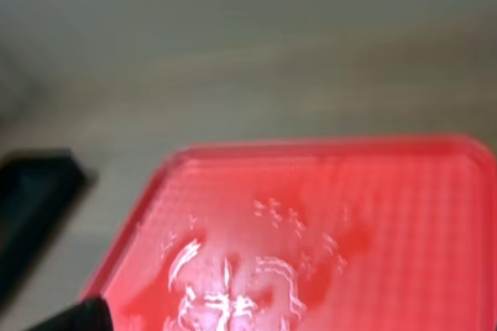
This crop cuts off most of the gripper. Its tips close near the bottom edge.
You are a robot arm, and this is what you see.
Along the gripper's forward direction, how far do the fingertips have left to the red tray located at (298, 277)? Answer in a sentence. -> It's 22.3 centimetres.
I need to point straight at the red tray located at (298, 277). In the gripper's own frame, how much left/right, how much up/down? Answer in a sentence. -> The gripper should go 0.7 centimetres left and 17.2 centimetres down.
